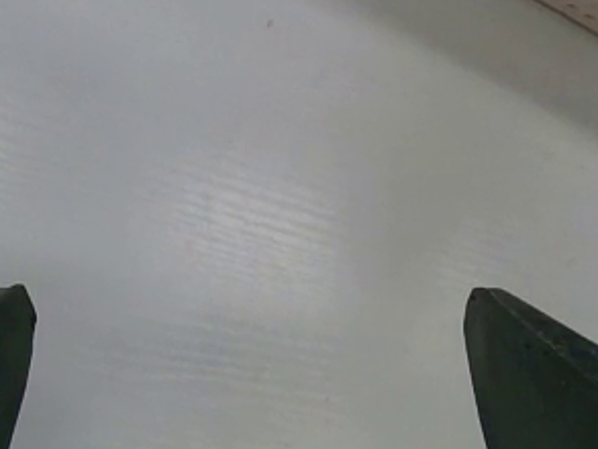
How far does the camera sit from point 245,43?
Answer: Roughly 297 millimeters.
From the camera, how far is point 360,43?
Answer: The depth is 317 millimeters.
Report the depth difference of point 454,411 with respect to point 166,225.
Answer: Point 454,411 is 51 millimeters farther back.
